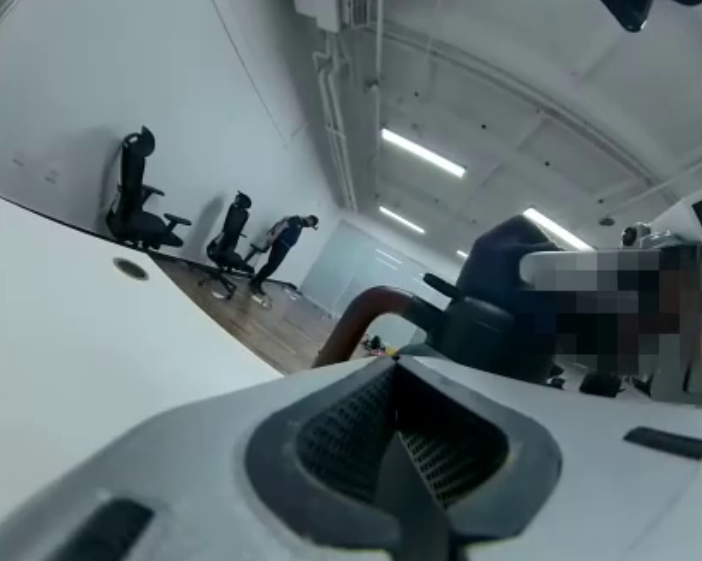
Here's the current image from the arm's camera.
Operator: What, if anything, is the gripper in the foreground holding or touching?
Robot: The gripper does not appear to be holding anything.
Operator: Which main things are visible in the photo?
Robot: Office chairs, people, ceiling lights, pipes, a white surface and a gripper.
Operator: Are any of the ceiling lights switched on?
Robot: Yes.
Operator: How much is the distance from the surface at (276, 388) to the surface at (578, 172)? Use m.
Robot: 3.96
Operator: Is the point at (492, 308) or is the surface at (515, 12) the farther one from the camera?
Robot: surface at (515, 12)
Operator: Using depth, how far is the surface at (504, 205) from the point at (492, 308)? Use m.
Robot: 4.89
